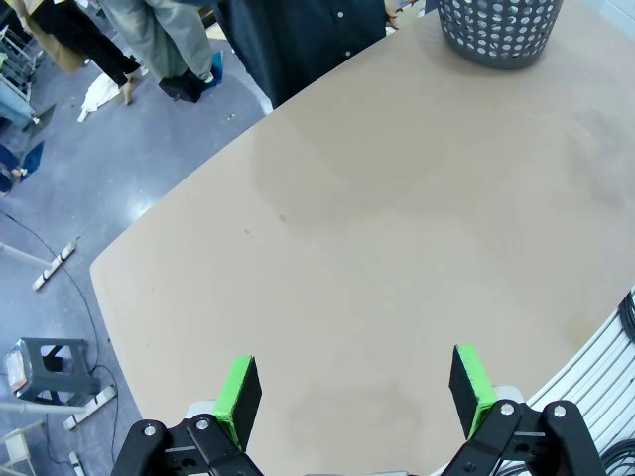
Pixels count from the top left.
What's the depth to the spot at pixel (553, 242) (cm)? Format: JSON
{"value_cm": 40.3}
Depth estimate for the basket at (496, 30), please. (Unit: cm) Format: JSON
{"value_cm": 40.7}
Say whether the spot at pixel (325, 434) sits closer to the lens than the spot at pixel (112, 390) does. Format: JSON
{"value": true}
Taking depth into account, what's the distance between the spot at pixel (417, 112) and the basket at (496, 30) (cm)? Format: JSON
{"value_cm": 18.4}
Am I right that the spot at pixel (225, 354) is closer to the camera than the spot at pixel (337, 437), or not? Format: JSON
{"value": false}
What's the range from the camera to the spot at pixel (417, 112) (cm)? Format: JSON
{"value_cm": 51.4}
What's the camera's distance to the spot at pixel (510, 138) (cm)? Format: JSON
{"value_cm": 46.1}
